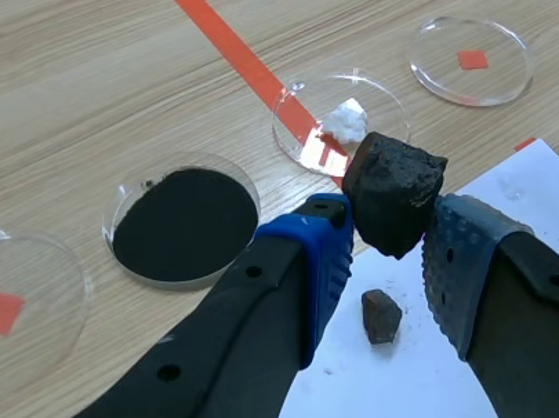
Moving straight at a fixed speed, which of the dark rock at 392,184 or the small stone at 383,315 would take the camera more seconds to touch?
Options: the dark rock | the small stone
the small stone
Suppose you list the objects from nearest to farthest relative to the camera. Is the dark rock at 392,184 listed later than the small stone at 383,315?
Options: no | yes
no
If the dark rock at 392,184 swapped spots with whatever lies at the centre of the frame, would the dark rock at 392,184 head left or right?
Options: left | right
left
